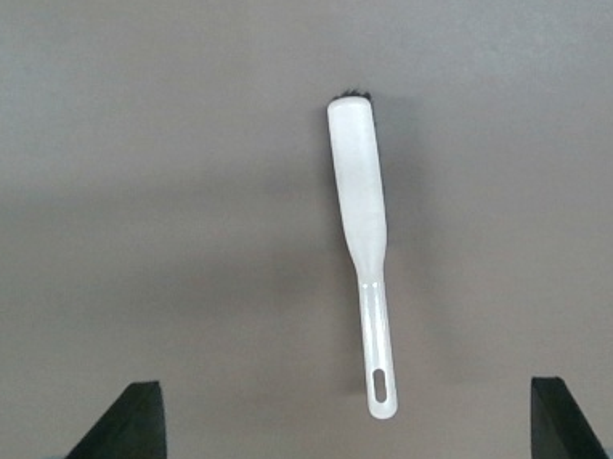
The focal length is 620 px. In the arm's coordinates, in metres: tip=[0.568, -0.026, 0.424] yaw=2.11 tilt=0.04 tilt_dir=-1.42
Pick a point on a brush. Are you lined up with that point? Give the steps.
Brush: pixel (357, 211)
Going straight down, the gripper lands at: (390, 181)
Offset right in the image: about -0.027 m
Offset up in the image: about -0.019 m
Image right, in the arm's axes = (cos(yaw), sin(yaw)) = (cos(2.11), sin(2.11)) = (-0.513, 0.858)
Image up, in the arm's axes = (-sin(yaw), cos(yaw)) = (-0.858, -0.513)
Move = offset right * image right + offset up * image up = -0.027 * (-0.513, 0.858) + (-0.019) * (-0.858, -0.513) = (0.030, -0.013) m
Target = tip + move = (0.568, -0.026) + (0.030, -0.013) = (0.598, -0.039) m
Distance to move = sqrt(0.030^2 + (-0.013)^2) = 0.033 m
Lined up (within 0.02 m)? 0.033 >= 0.02, so no
